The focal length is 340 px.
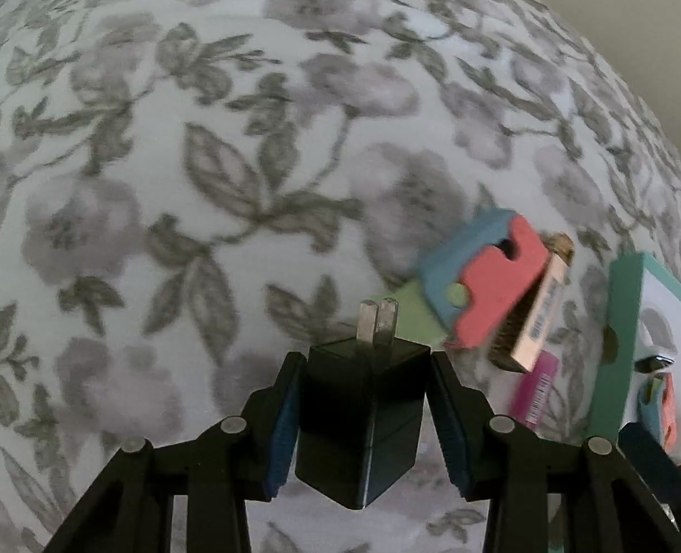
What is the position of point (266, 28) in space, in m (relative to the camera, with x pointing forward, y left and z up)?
(0.164, 0.048, 0.150)

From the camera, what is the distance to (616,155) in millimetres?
214

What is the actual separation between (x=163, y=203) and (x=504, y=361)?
174 mm

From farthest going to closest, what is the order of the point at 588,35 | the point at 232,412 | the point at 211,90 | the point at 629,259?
1. the point at 588,35
2. the point at 629,259
3. the point at 211,90
4. the point at 232,412

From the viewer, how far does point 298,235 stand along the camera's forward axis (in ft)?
0.480

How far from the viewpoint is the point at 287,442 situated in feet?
0.281

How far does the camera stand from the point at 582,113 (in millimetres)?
208

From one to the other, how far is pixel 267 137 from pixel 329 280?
75 millimetres

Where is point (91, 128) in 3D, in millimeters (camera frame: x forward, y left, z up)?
(132, 133, 77)

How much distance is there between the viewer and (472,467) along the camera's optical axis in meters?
0.065

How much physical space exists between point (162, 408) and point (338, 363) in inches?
3.22

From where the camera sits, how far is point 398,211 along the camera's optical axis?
15.9 centimetres

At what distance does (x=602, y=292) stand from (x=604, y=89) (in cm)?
24.2

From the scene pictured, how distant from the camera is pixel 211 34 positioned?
0.155 meters

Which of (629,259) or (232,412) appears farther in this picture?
(629,259)

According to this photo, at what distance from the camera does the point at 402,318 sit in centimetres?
13.8

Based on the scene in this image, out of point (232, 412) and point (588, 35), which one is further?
point (588, 35)

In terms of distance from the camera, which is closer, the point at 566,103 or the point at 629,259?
the point at 629,259

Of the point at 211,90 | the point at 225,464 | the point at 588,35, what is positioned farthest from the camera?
the point at 588,35

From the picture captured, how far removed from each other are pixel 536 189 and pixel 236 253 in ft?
0.582

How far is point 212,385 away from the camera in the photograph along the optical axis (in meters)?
0.127

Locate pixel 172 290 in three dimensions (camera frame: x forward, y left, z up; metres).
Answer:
(0.131, 0.070, -0.006)

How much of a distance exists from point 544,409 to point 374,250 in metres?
0.132
